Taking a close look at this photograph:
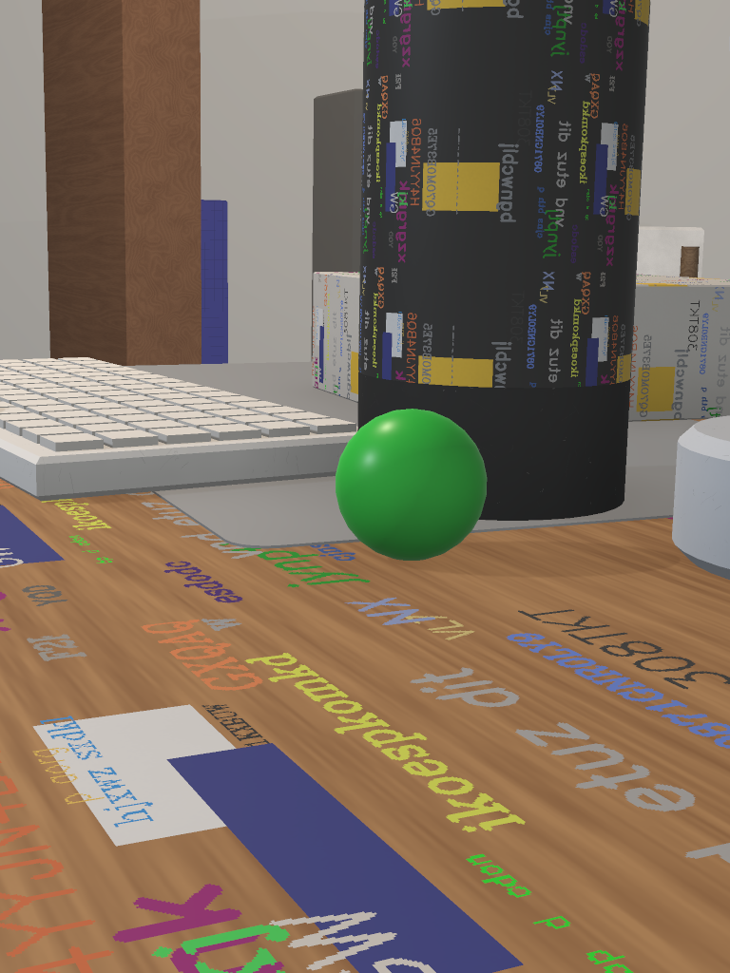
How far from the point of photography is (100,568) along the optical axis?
13.77 inches

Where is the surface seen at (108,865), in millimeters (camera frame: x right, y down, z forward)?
(-35, 51, 187)

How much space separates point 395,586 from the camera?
0.34 m

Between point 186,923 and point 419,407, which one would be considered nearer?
point 186,923

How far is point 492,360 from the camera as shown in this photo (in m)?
0.41

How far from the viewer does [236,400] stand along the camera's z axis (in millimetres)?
556

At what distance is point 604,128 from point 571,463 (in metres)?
0.10

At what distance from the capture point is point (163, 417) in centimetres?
50.9

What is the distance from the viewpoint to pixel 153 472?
1.467 feet

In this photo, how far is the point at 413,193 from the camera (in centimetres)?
40.6

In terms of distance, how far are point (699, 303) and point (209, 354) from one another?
261.6 cm

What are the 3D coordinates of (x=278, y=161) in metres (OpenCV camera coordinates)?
(-0.253, -0.947, 4.011)

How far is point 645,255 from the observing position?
7.236 ft

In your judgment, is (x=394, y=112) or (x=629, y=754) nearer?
(x=629, y=754)

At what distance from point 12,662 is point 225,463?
19.3cm

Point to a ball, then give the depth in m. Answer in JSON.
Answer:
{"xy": [411, 485], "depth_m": 0.343}

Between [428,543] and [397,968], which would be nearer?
[397,968]
